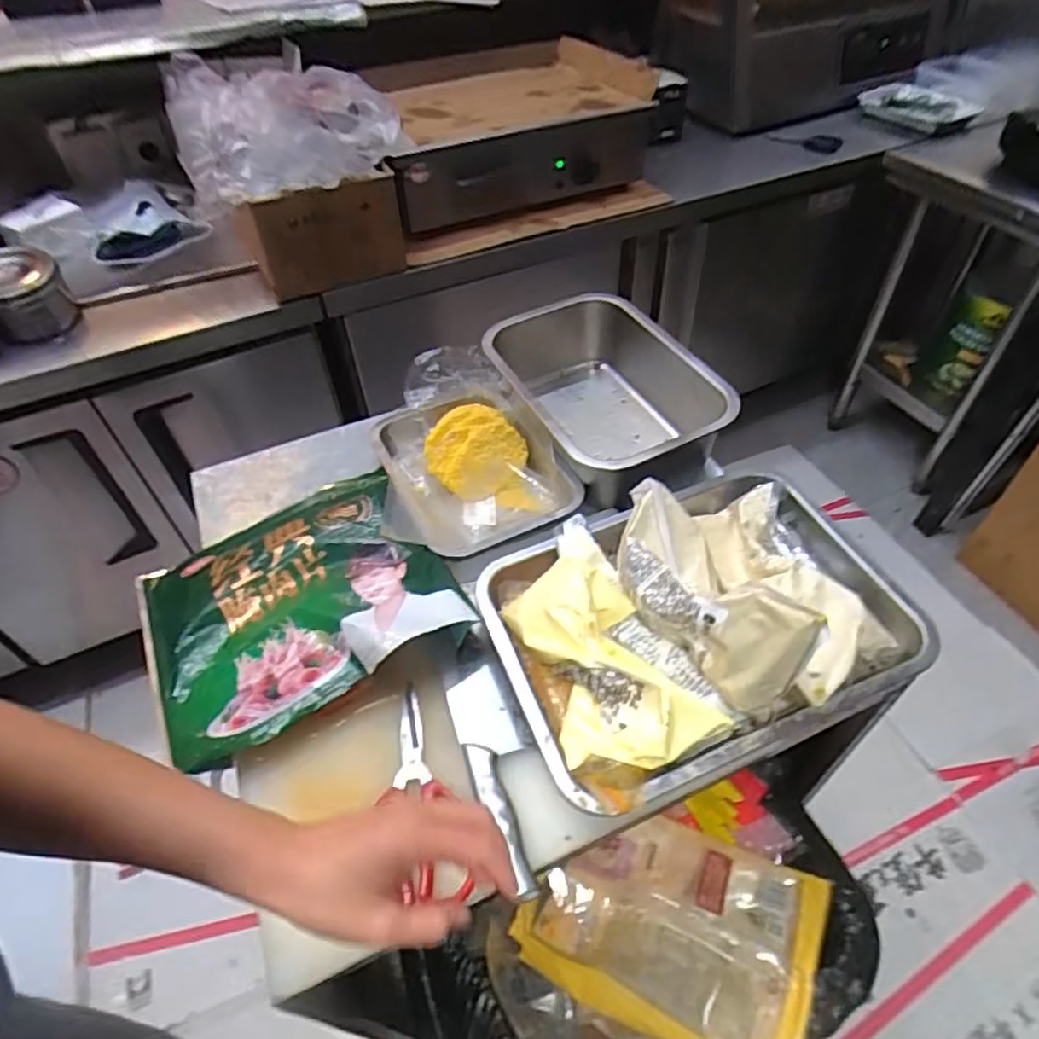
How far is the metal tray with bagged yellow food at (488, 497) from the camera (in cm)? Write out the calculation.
Opposite edges: (388, 484), (581, 485)
Physical size ≈ 23.3 cm
Apparent size = sqrt((581 - 388)^2 + (485 - 484)^2) = 193 px
Focal length ≈ 660 px
Distance from the camera = focal length * physical size / apparent size = 660 * 23.3 / 193 = 79.7 cm
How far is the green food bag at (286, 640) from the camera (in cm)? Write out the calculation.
Opposite edges: (163, 727), (450, 569)
Physical size ≈ 33.6 cm
Apparent size = sqrt((450 - 163)^2 + (727 - 569)^2) = 328 px
Distance from the camera = focal length * physical size / apparent size = 660 * 33.6 / 328 = 67.6 cm
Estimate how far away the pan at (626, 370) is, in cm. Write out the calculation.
Opposite edges: (482, 341), (738, 412)
Physical size ≈ 34.5 cm
Apparent size = sqrt((738 - 482)^2 + (412 - 341)^2) = 266 px
Distance from the camera = focal length * physical size / apparent size = 660 * 34.5 / 266 = 85.6 cm
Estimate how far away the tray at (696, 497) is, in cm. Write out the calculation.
Opposite edges: (556, 787), (929, 618)
Physical size ≈ 36.9 cm
Apparent size = sqrt((929 - 556)^2 + (787 - 618)^2) = 409 px
Distance from the camera = focal length * physical size / apparent size = 660 * 36.9 / 409 = 59.5 cm
